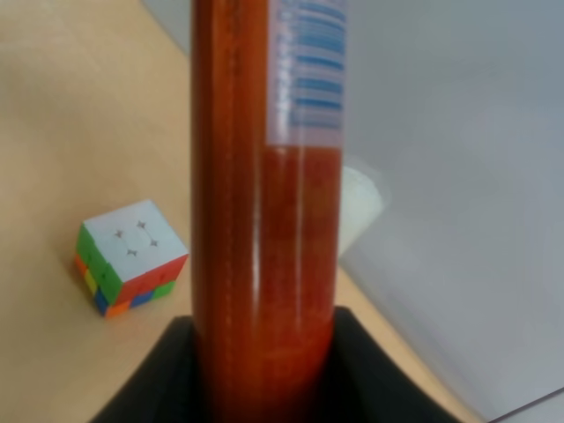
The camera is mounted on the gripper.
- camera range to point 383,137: 486 mm
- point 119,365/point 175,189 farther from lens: point 175,189
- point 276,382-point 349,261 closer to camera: point 276,382
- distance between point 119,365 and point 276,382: 325 mm
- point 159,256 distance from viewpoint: 386 mm
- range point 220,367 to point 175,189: 431 mm
